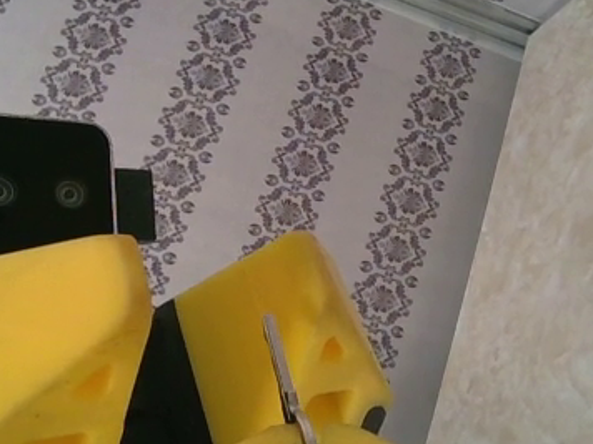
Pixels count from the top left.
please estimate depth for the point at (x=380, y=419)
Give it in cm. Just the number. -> 13.0
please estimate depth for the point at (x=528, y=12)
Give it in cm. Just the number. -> 77.7
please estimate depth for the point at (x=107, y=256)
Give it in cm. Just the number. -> 9.3
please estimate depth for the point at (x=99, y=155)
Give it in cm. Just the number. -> 19.1
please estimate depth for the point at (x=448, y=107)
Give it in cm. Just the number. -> 79.2
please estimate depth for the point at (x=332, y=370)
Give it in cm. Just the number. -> 11.5
